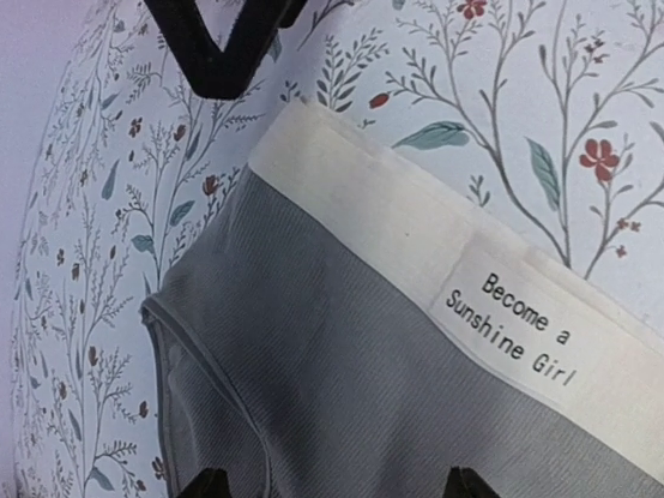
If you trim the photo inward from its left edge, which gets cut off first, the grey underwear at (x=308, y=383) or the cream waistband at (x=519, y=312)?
The grey underwear
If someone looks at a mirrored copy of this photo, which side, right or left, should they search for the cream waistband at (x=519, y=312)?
Left
